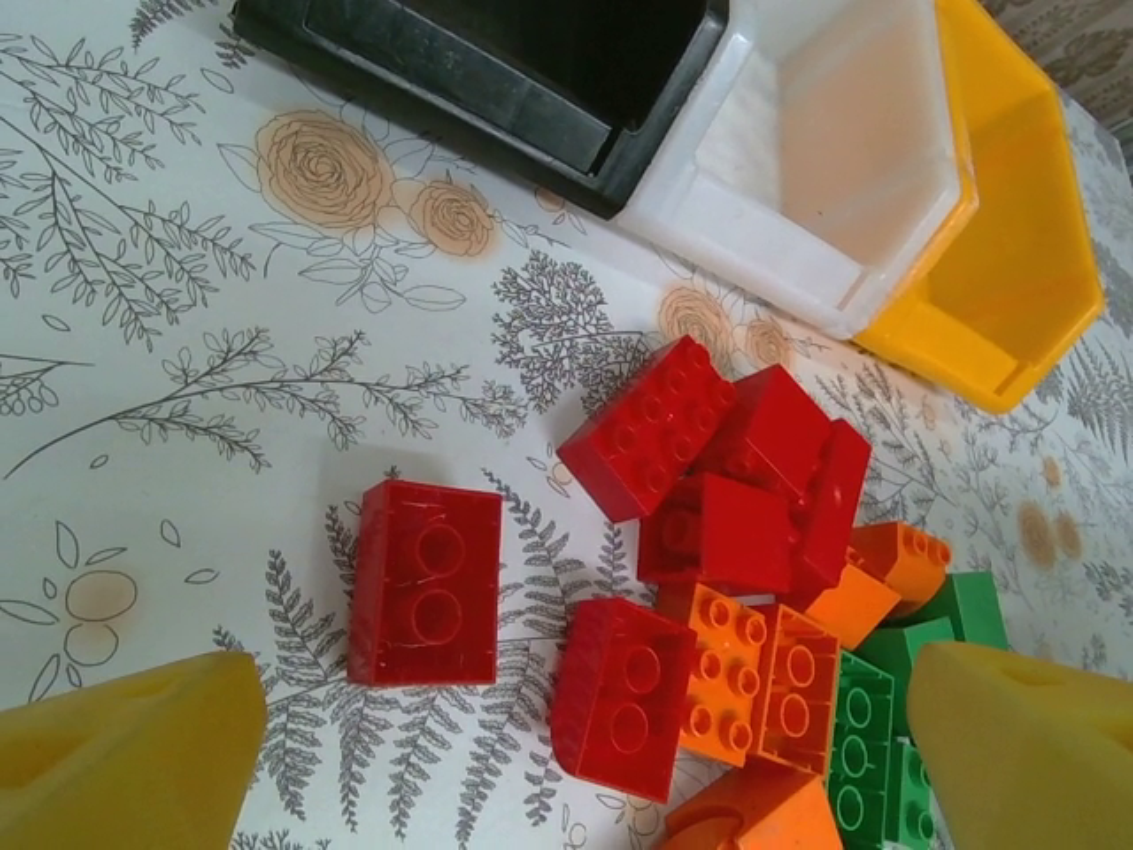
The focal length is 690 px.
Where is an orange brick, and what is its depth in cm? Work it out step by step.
Location: (730, 629)
Edges: (711, 590), (711, 757)
Size in the image = 757 - 590 = 167 px
Actual size ~ 4.8 cm
Depth = focal length * actual size / size in the image = 690 * 4.8 / 167 = 19.8 cm
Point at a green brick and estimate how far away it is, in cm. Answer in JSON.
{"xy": [891, 647], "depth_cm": 25.2}
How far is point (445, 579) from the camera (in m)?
0.170
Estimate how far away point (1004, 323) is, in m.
0.347
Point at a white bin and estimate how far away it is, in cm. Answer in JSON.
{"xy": [801, 177], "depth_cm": 32.4}
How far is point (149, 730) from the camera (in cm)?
7.1
